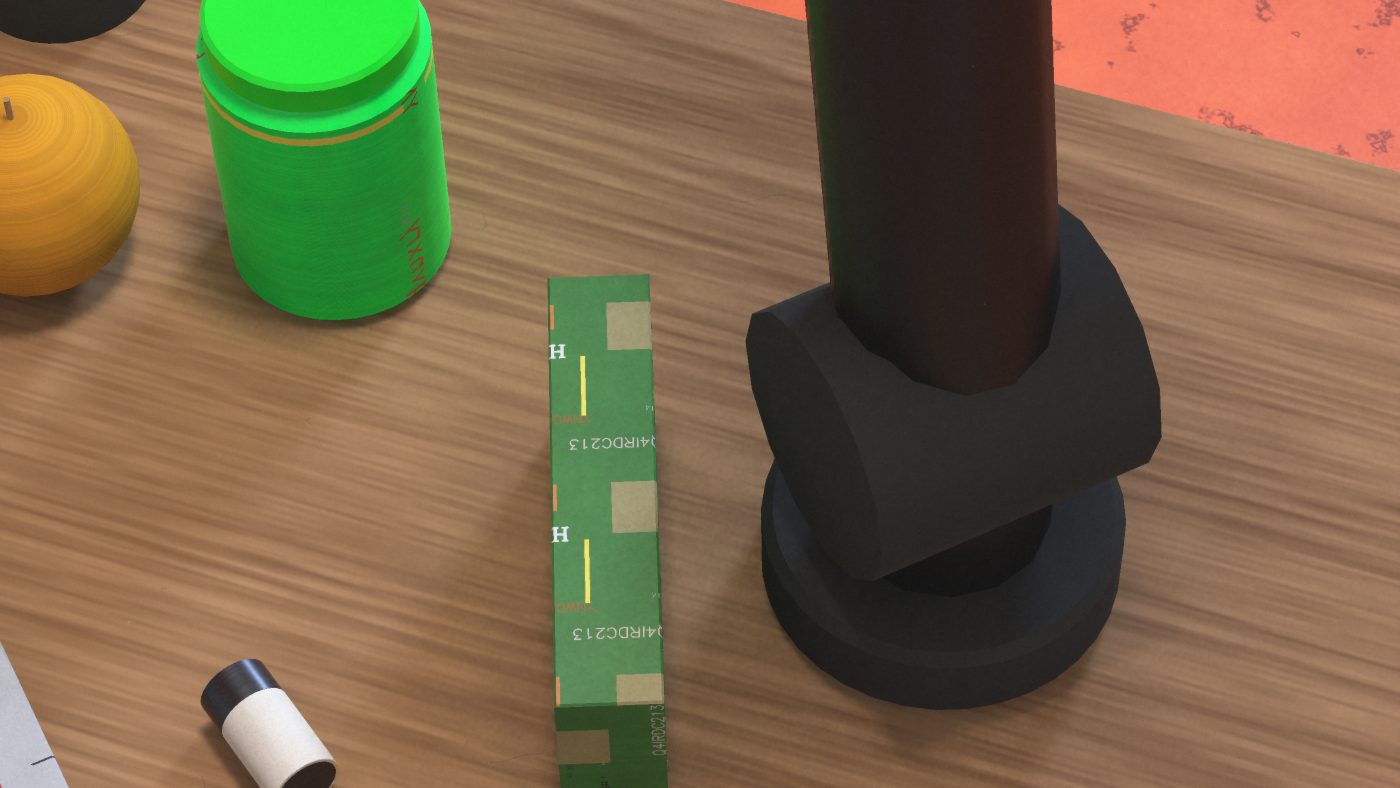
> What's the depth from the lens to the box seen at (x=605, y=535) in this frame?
1.27 m
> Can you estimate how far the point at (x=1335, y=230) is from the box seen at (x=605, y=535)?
0.35 m
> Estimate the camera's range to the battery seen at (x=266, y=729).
1.30 m
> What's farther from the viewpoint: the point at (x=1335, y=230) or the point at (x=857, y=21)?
the point at (x=1335, y=230)
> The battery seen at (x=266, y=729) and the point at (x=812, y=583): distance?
0.19 m
